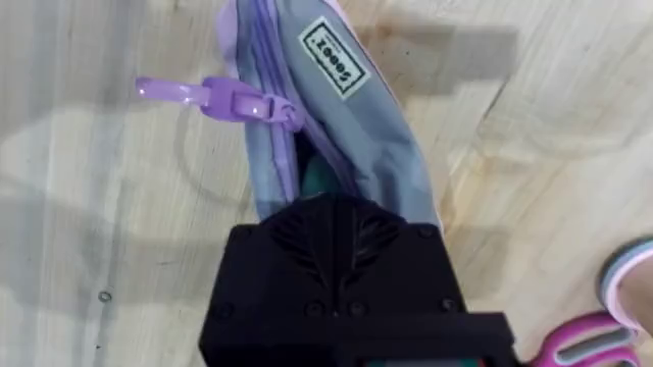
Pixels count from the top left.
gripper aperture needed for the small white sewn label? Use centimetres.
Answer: 2.0 cm
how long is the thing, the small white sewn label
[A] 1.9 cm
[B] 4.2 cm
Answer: [B]
